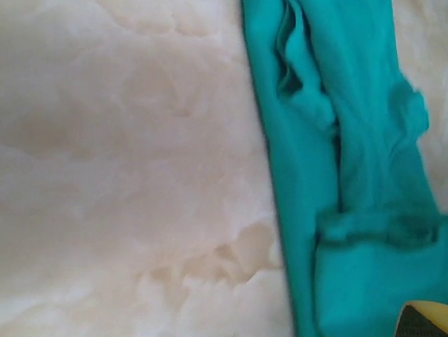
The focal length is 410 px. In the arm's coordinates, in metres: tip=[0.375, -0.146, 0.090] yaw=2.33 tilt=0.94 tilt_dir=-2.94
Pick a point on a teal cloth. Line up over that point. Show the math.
Teal cloth: at (370, 245)
Going straight down, the gripper lands at: (74, 307)
Error right in the picture: about 0.166 m
Error up in the picture: about 0.033 m
Picture right, in the arm's axes = (cos(yaw), sin(yaw)) = (cos(2.33), sin(2.33)) = (-0.688, 0.725)
Picture up, in the arm's axes = (-sin(yaw), cos(yaw)) = (-0.725, -0.688)
Move = error right * picture right + error up * picture up = 0.166 * (-0.688, 0.725) + 0.033 * (-0.725, -0.688) = (-0.138, 0.098) m
Goal = tip + move = (0.375, -0.146) + (-0.138, 0.098) = (0.237, -0.048) m
Distance to move = sqrt((-0.138)^2 + 0.098^2) = 0.169 m
Already lined up (within 0.02 m)? 0.169 >= 0.02, so no
